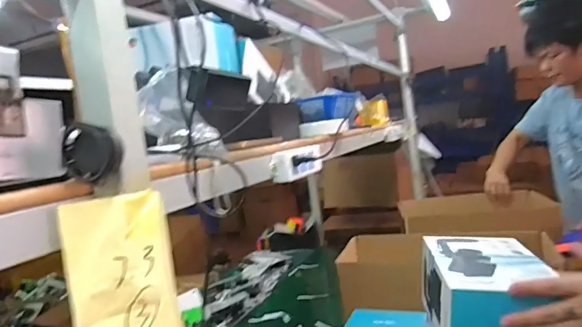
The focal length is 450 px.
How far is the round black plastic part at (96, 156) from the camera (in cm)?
39.8
